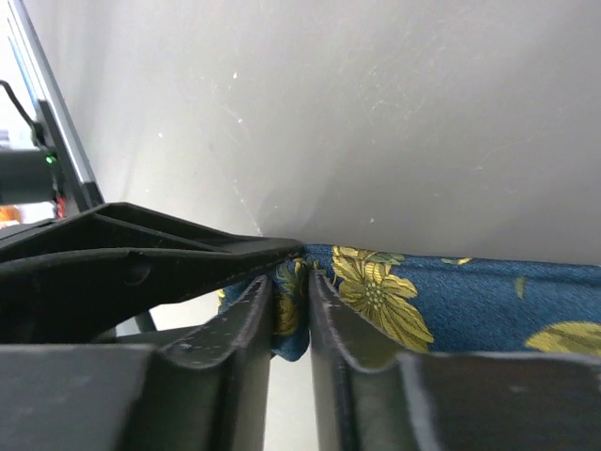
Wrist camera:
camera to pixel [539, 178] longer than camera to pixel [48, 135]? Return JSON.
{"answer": false}
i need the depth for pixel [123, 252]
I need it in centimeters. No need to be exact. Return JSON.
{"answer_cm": 10}
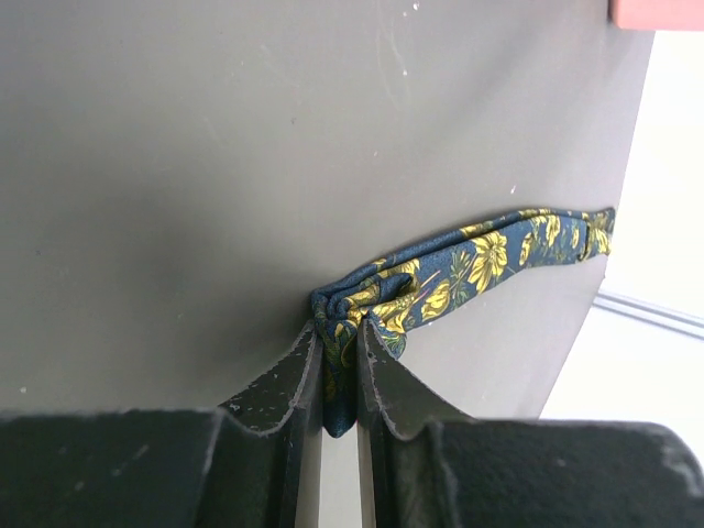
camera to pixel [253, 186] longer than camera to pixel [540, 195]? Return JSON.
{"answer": false}
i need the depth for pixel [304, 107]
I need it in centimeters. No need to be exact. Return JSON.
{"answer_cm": 12}
